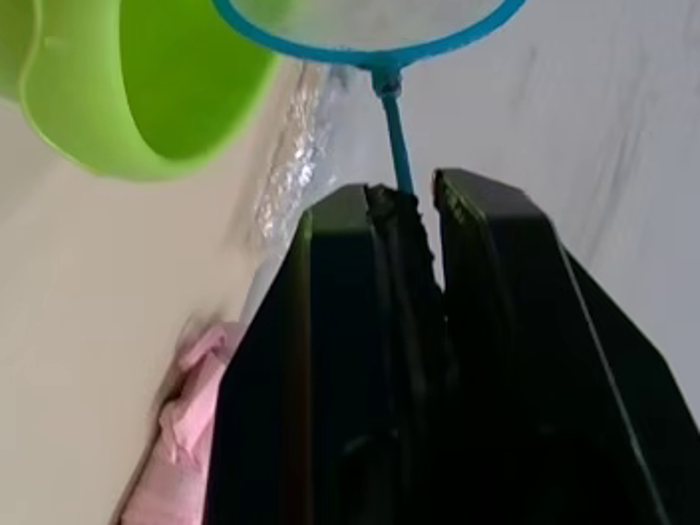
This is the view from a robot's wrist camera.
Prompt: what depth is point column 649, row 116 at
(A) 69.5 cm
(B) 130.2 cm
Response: A

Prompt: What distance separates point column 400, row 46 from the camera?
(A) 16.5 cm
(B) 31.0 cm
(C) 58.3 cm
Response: A

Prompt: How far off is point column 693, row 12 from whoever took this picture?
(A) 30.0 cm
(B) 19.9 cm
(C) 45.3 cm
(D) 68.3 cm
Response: D

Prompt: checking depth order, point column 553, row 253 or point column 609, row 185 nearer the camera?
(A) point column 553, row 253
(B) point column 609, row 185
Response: A

